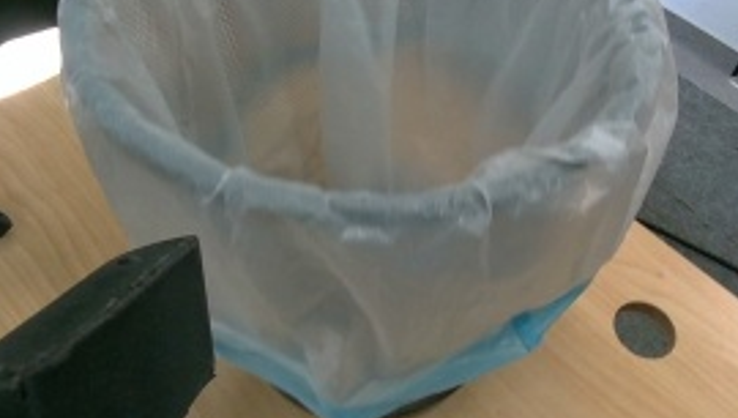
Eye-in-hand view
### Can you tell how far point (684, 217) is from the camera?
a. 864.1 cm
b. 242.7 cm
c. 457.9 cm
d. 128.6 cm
d.

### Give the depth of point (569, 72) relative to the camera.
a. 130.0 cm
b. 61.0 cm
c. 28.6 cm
c.

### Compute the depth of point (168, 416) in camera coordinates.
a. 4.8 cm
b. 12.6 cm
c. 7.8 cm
c.

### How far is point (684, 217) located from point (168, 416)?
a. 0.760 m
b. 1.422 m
b.

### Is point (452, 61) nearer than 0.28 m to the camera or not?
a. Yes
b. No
b.

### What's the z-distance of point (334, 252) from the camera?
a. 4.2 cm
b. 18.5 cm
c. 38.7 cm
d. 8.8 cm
b.

